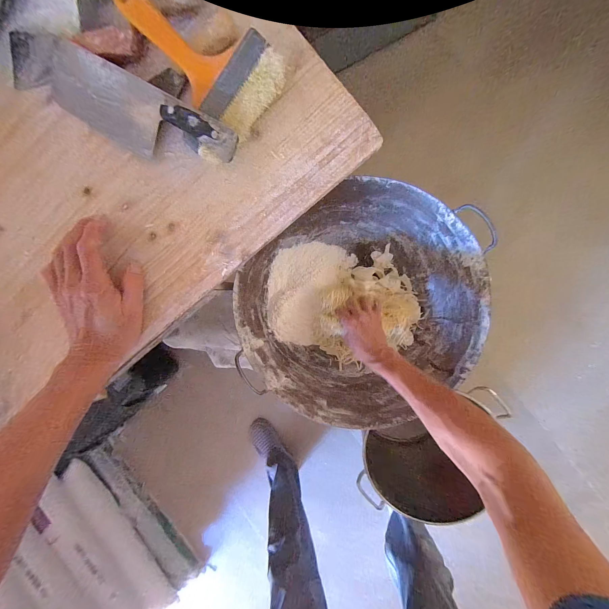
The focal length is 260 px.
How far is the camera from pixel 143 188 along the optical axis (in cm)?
32.0

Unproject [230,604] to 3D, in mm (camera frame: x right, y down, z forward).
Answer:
(-296, 1197, 1024)

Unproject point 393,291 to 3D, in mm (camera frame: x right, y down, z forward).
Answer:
(214, -31, 619)

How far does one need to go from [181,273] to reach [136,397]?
2.790 feet

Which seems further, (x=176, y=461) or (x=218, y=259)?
(x=176, y=461)

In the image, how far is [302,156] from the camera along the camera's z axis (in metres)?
0.297

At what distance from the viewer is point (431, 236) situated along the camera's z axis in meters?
0.568

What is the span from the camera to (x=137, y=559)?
1030 millimetres

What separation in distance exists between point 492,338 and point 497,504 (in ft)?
3.798

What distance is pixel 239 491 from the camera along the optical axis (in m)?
1.204

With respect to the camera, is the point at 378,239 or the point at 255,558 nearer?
the point at 378,239

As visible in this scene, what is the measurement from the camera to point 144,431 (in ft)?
3.568

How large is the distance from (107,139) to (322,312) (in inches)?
18.15

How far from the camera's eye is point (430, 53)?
1.033 m

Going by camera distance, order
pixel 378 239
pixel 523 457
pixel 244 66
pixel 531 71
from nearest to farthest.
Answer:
pixel 244 66 < pixel 523 457 < pixel 378 239 < pixel 531 71

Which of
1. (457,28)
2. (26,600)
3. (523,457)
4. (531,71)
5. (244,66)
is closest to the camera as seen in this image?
(244,66)

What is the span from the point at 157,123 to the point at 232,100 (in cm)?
9.7

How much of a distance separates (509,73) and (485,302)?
1.281 m

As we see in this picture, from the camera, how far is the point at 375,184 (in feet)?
1.755

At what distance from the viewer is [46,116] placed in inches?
13.21

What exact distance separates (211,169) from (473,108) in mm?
1476

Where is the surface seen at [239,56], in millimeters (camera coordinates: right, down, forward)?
(-70, -265, 274)
